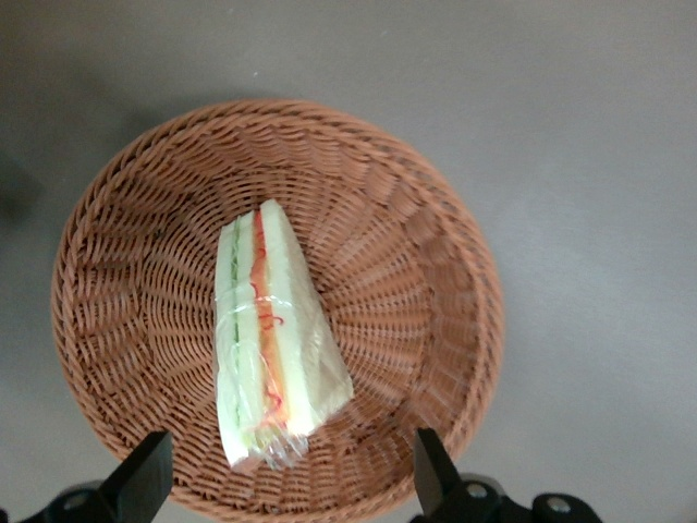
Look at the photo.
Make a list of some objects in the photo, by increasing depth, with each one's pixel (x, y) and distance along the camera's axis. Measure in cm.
1. wrapped sandwich: [281, 373], 21.3 cm
2. brown wicker basket: [405, 277], 29.7 cm

